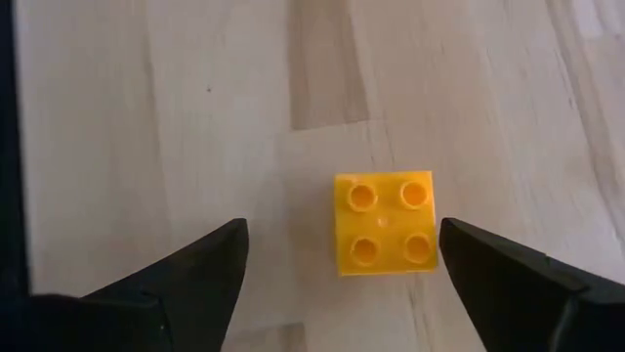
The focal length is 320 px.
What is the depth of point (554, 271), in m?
0.07
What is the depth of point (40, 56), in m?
0.12
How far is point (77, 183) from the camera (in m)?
0.12
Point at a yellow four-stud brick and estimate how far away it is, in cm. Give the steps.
Position in the image: (384, 224)
Endpoints: (383, 172), (386, 272)
Span in pixels = sqrt((386 - 383)^2 + (272 - 172)^2) = 100 px
True span: about 3.1 cm
Depth = focal length * true span / span in pixels = 320 * 3.1 / 100 = 9.9 cm
